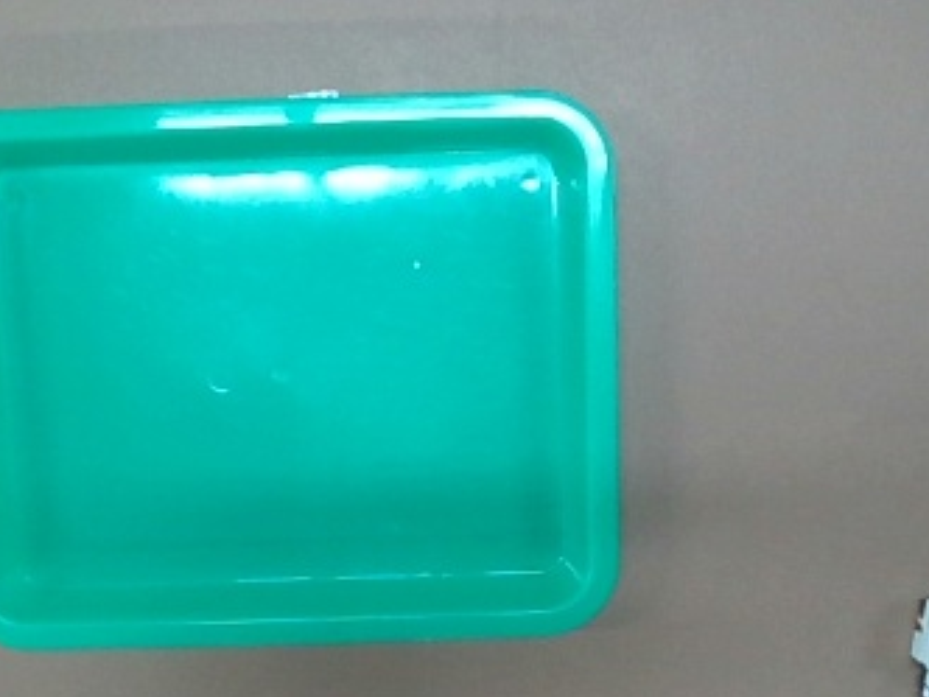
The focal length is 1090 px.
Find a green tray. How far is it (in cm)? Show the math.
Pixel: (275, 401)
Edges: (263, 101), (283, 644)
Size in the image = √((283 − 263)² + (644 − 101)²) = 543 px
Physical size ≈ 26.4 cm
Depth = focal length × physical size / size in the image = 1090 × 26.4 / 543 = 53.0 cm
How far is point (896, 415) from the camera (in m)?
0.56
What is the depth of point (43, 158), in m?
0.53
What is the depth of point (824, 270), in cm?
54.6
